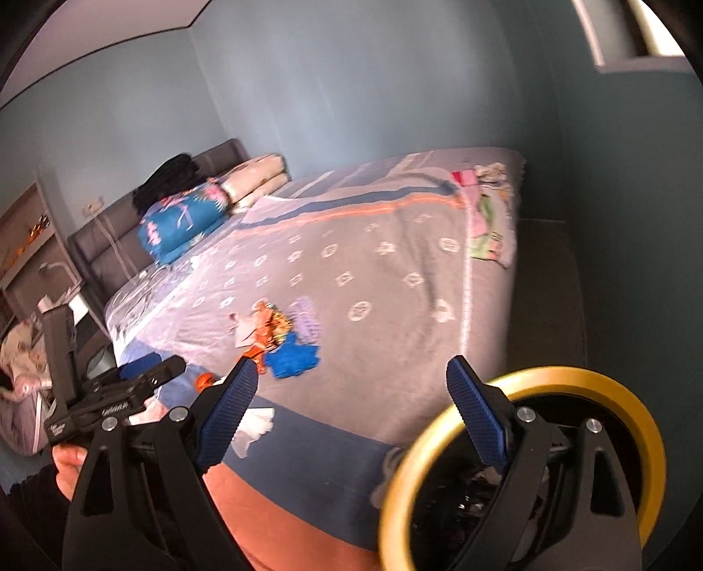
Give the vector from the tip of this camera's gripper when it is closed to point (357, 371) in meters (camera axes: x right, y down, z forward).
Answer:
(0.005, 0.089, 0.253)

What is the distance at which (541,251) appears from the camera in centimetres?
113.3

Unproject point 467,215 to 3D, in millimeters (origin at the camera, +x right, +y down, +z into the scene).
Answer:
(274, -169, 593)

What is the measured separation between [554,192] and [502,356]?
1386 millimetres

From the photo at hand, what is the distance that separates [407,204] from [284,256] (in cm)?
39.2

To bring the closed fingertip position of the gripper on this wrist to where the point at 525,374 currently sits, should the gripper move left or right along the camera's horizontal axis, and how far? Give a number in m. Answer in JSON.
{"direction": "right", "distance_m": 0.165}

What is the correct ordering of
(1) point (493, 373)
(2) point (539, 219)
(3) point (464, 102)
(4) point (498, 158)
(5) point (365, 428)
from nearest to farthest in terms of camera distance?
(5) point (365, 428)
(1) point (493, 373)
(4) point (498, 158)
(3) point (464, 102)
(2) point (539, 219)

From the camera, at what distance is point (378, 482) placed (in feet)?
0.77

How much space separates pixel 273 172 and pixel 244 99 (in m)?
0.84

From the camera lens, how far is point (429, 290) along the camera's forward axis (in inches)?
18.02

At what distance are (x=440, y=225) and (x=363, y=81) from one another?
1.42m

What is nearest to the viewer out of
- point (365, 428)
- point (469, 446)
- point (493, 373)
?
point (469, 446)

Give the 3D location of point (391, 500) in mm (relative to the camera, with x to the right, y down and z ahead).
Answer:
(31, 176, 167)

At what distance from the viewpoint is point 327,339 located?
466 millimetres

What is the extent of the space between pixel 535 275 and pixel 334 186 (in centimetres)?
113.5

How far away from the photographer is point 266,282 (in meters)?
0.73

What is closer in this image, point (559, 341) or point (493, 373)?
point (493, 373)

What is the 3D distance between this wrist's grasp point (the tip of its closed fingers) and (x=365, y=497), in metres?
0.21

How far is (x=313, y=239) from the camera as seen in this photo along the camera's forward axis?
804mm

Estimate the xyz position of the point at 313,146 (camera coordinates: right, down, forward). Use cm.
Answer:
(-31.2, -108.0, 189.9)

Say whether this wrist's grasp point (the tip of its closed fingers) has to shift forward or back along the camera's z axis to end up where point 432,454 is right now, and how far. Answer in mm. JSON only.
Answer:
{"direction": "forward", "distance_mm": 67}

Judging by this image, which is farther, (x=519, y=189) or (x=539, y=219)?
(x=539, y=219)

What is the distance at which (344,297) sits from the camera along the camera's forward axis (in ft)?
1.79

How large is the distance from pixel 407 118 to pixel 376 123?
22.4cm

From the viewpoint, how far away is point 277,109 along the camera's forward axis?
5.901 ft

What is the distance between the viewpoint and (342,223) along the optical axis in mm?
816

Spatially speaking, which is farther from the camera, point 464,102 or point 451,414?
point 464,102
